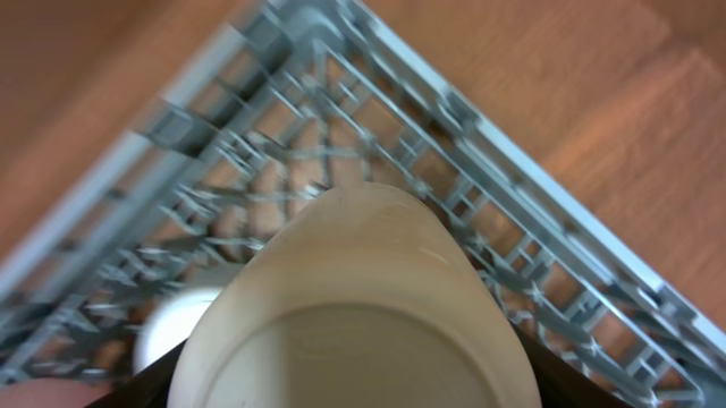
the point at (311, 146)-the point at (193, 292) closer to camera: The point at (193, 292).
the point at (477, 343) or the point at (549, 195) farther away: The point at (549, 195).
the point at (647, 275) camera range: 9 in.
